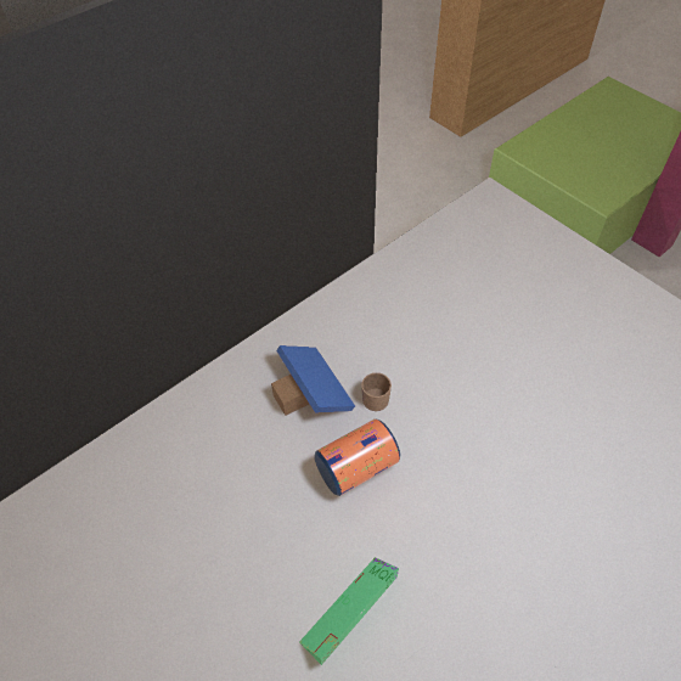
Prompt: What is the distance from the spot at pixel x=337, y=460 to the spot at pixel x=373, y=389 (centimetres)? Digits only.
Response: 19

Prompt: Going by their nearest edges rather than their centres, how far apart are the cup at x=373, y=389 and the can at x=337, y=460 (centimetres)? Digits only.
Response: 4

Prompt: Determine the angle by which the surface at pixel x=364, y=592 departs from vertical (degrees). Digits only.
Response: 48

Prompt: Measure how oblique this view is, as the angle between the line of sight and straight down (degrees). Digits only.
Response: 37

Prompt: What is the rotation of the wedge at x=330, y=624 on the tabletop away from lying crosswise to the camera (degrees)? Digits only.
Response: 47

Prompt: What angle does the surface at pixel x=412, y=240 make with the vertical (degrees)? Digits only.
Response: 90

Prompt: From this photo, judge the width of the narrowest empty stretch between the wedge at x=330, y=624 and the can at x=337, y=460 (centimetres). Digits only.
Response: 10

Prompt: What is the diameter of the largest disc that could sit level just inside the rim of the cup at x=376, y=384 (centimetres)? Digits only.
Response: 4

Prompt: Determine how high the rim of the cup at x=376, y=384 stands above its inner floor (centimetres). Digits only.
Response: 4

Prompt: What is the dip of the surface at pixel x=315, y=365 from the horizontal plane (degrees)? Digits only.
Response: 38

